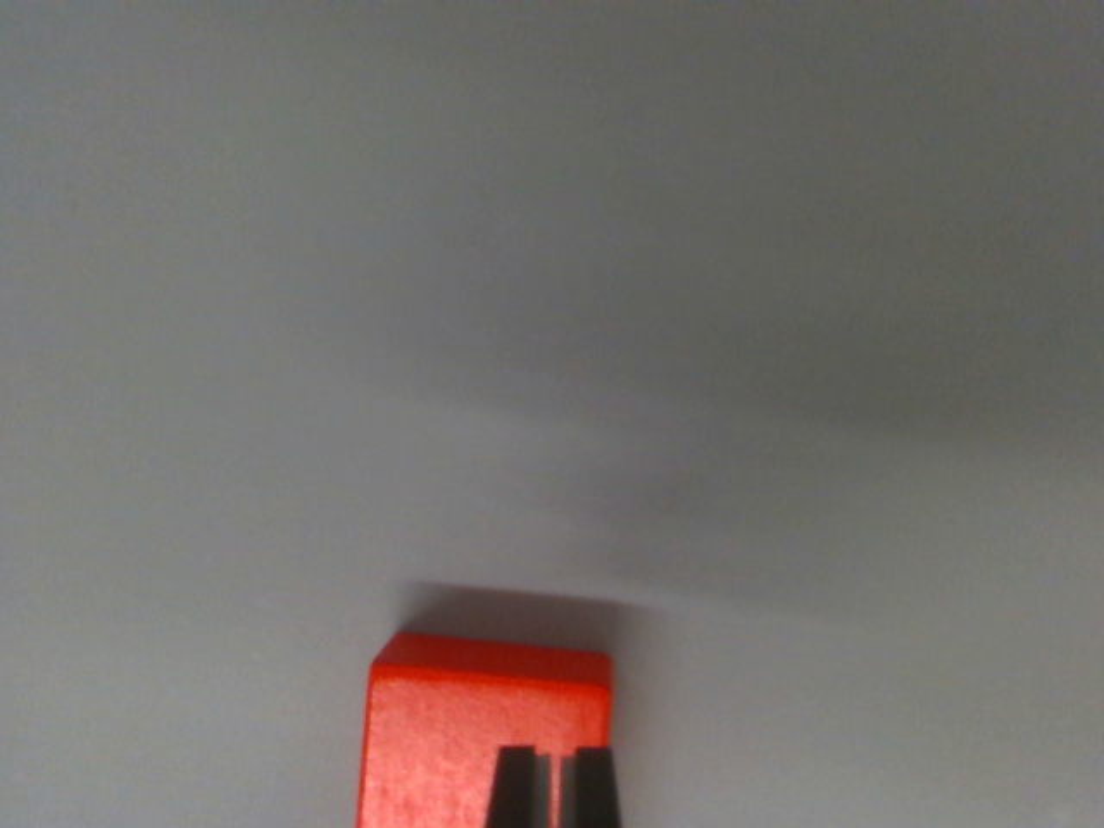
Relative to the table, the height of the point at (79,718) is 0cm.
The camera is 21cm above the table.
